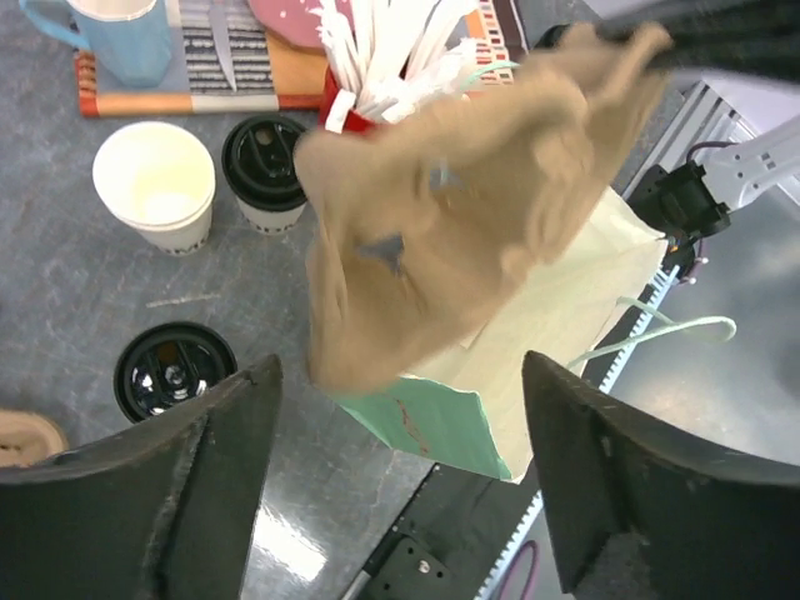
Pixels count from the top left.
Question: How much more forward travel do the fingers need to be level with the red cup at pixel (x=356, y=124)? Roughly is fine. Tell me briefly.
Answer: Still 320 mm.

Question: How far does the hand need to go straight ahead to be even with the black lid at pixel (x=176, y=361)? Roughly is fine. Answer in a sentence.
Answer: It's 120 mm.

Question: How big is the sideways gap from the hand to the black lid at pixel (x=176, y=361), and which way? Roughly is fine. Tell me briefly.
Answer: 173 mm to the left.

